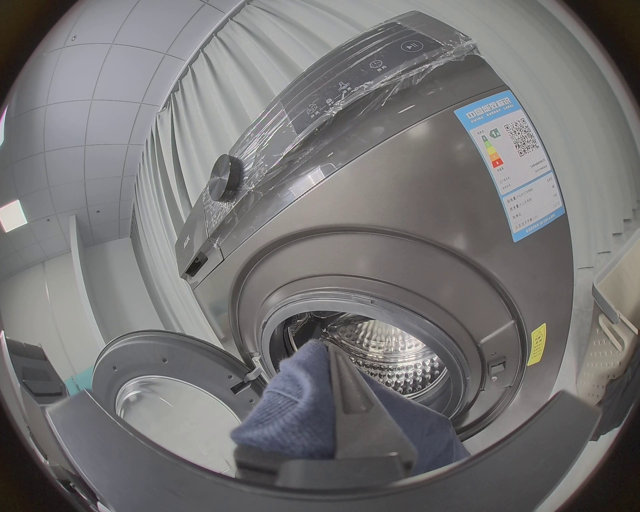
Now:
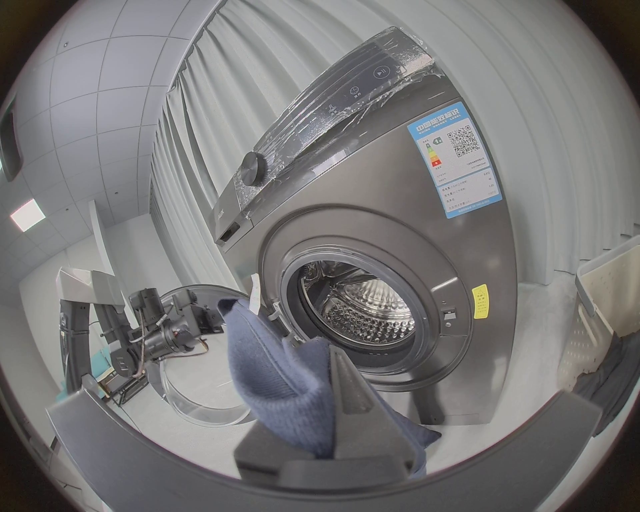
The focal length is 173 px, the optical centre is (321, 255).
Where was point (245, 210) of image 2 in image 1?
[213, 236]
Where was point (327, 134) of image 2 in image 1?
[336, 119]
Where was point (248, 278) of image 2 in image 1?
[219, 326]
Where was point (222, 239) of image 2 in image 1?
[188, 273]
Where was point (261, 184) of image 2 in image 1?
[234, 198]
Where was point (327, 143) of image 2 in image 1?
[335, 133]
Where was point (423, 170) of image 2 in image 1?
[480, 173]
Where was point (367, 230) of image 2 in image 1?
[395, 265]
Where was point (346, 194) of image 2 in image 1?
[365, 209]
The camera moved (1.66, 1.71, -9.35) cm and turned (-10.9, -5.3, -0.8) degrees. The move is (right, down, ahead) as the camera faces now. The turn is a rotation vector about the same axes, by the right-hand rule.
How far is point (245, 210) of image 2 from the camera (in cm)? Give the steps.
In image 1: (213, 236)
Lens distortion: too large to triangulate
Depth by eye ≈ 33.1 cm
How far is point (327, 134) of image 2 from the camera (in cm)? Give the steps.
In image 1: (336, 119)
Lens distortion: too large to triangulate
Depth by eye ≈ 19.0 cm
